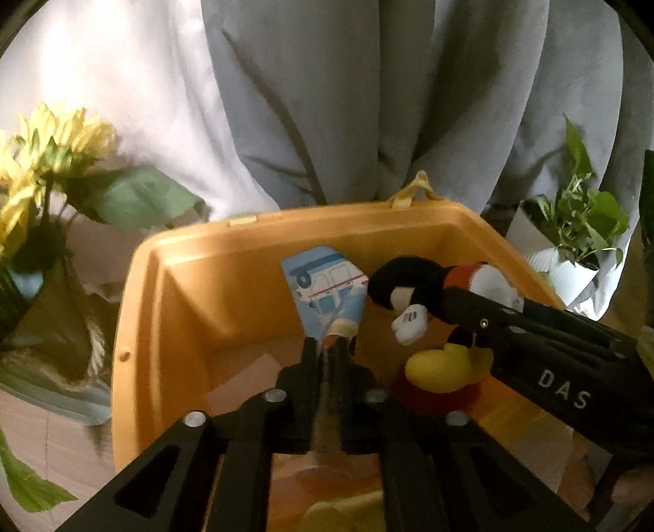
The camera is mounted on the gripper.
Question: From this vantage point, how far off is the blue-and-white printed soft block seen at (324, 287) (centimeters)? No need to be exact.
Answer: 17 cm.

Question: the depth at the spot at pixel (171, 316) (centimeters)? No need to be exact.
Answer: 14 cm.

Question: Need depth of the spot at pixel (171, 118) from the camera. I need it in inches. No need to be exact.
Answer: 6 in.

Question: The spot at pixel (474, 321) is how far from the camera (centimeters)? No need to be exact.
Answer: 11 cm.

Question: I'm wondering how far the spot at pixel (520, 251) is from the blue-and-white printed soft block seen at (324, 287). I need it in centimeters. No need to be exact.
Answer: 24 cm.

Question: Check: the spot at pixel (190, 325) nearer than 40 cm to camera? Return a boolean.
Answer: True

